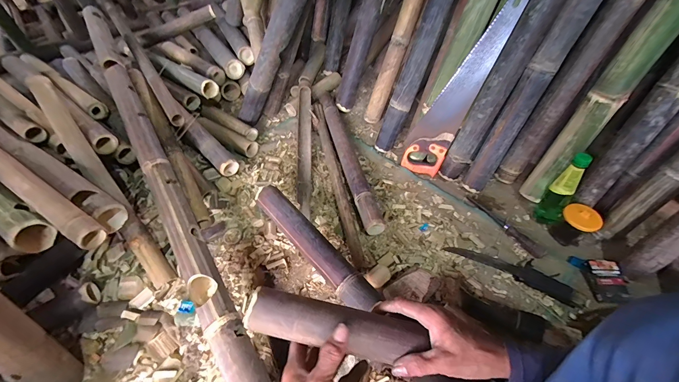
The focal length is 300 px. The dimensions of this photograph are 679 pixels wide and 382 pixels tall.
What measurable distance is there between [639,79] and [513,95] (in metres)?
0.23

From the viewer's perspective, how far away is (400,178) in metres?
0.92

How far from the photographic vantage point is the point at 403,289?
638 mm

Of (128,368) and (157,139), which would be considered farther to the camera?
(157,139)

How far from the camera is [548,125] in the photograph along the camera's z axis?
776 mm

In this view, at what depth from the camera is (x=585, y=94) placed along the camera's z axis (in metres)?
0.72

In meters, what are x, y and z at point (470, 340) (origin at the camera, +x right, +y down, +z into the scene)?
(0.160, 0.183, 0.362)

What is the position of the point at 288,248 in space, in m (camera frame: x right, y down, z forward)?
(-0.132, 0.149, 0.769)

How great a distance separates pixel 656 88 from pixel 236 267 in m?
0.98

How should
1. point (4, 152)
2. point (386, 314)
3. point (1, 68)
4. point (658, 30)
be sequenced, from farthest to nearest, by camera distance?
point (1, 68), point (4, 152), point (658, 30), point (386, 314)

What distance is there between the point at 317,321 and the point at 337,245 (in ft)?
1.27

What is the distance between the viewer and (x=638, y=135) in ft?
2.11

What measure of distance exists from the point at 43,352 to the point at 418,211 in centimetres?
81.3

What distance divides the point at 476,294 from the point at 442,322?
0.35m

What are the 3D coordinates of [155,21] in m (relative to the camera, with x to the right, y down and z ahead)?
(-0.963, -0.886, 1.549)

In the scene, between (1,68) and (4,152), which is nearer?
(4,152)

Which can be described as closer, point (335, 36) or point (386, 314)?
point (386, 314)

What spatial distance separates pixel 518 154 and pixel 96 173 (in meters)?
1.11

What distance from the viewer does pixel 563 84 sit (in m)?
0.71

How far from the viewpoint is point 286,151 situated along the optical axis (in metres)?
1.00

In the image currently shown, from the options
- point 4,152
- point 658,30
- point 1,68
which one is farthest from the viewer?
point 1,68

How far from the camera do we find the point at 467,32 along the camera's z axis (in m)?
0.76

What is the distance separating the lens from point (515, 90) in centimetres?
71.0
